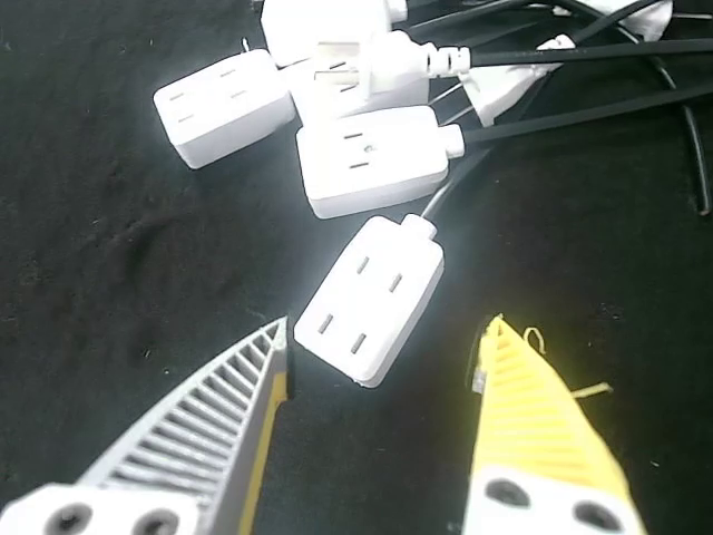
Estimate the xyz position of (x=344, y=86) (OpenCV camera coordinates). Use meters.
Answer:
(0.000, -0.061, 0.179)

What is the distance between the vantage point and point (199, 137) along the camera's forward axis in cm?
18.8

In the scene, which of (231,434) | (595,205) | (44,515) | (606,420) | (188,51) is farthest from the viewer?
(188,51)

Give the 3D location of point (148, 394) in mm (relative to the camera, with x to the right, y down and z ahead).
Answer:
(-68, 47, 179)

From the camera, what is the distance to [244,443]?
8.9 centimetres

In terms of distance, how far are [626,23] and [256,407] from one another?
0.18 m

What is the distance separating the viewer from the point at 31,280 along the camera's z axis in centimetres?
20.7

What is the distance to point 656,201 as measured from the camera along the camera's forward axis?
0.17 metres

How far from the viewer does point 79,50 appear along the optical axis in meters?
0.25

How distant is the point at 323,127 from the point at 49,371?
0.447ft

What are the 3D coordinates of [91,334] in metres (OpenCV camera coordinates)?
(-0.095, 0.029, 0.192)

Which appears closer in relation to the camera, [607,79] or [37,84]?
[607,79]

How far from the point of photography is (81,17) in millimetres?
259

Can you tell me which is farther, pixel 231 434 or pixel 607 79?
pixel 607 79

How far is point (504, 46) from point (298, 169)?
0.10 metres

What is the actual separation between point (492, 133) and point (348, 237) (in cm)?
6.3

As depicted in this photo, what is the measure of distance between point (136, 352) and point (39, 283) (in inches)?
2.24

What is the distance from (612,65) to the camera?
0.19 metres

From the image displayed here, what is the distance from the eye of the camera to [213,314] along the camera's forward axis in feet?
0.60

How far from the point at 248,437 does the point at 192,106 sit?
14.1 centimetres

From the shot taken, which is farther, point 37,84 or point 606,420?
point 37,84

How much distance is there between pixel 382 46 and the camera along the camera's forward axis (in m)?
0.17

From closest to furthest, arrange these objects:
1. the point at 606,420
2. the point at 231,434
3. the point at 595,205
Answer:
the point at 231,434 < the point at 606,420 < the point at 595,205
